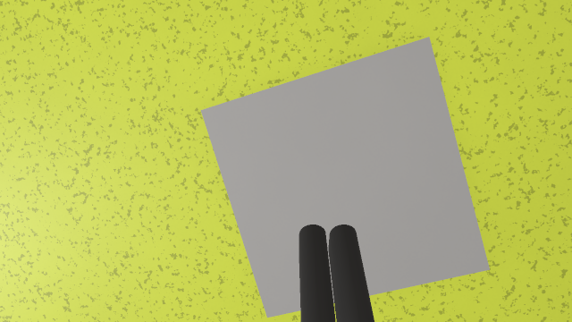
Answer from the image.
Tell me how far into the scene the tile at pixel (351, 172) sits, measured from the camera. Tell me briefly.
About 0.154 m from the camera.
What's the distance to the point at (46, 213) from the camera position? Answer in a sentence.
I'd estimate 0.177 m.
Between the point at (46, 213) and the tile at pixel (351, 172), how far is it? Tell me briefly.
Around 0.136 m, point to point.
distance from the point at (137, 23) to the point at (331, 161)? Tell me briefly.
Somewhere around 0.095 m.
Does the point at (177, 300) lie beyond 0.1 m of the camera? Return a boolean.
true
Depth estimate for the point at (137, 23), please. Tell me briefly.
About 0.159 m from the camera.
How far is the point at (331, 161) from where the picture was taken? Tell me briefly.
0.154 m.
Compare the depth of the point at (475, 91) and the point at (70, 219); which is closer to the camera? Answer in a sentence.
The closer one is the point at (475, 91).
